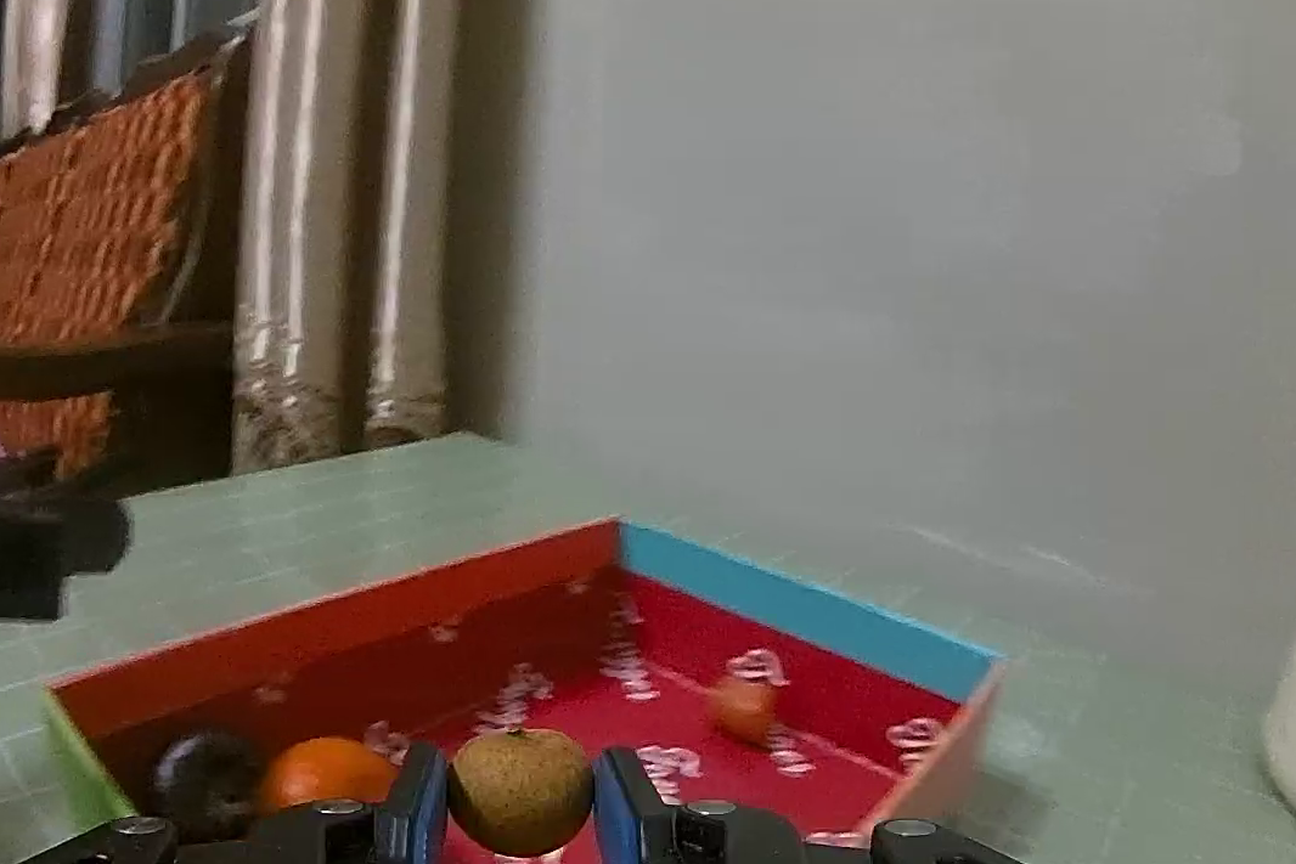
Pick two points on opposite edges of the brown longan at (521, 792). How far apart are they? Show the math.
Real size ≈ 1.9 cm
Edge pixels: (521, 730), (521, 858)
Size in pixels = 858 - 730 = 128 px
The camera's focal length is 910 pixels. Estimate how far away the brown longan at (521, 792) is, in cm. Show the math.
Distance = focal length · real size / size in pixels = 910 · 1.9 / 128 = 13.5 cm
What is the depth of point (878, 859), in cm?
8.4
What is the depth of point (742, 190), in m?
0.56
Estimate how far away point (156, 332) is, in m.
0.79
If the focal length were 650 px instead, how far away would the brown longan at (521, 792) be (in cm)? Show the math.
Distance = focal length · real size / size in pixels = 650 · 1.9 / 128 = 9.6 cm
